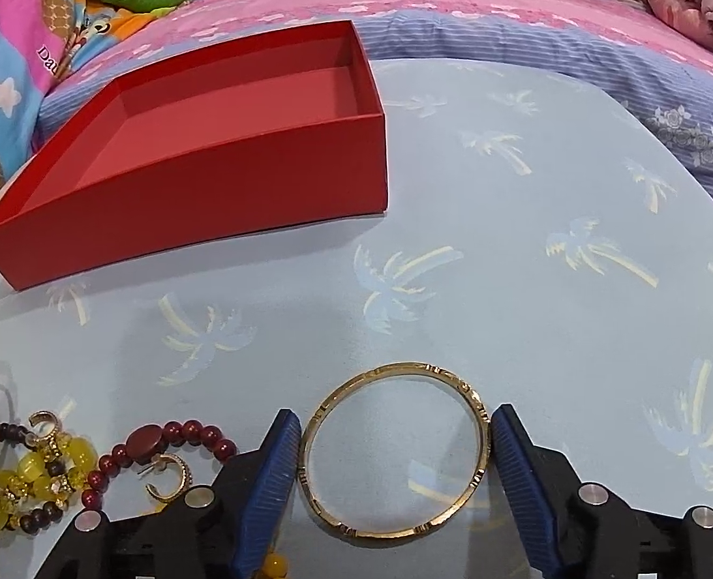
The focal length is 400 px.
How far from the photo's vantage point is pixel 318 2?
1.563 feet

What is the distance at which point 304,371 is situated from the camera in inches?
5.47

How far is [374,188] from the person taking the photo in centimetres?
17.3

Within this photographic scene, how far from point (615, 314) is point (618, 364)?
0.024 meters

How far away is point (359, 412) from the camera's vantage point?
127 mm

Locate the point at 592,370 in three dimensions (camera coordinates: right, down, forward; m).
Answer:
(0.084, 0.028, 0.125)

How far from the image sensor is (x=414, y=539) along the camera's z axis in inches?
3.87

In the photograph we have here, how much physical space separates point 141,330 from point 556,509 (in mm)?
166

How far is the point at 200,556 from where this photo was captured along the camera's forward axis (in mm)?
57

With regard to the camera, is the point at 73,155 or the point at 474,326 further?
the point at 73,155

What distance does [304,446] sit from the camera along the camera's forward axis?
120 millimetres

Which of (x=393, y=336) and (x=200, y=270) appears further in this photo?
(x=200, y=270)

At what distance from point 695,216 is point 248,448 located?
0.261 meters

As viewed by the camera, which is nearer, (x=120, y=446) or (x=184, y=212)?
(x=120, y=446)

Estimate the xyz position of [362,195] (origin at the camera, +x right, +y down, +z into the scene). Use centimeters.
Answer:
(0.2, -4.1, 17.6)

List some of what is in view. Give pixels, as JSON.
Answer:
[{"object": "thin gold bangle", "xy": [394, 454]}, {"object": "maroon bead bracelet", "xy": [166, 443]}]

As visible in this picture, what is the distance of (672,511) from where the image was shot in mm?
86

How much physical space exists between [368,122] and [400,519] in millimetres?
139
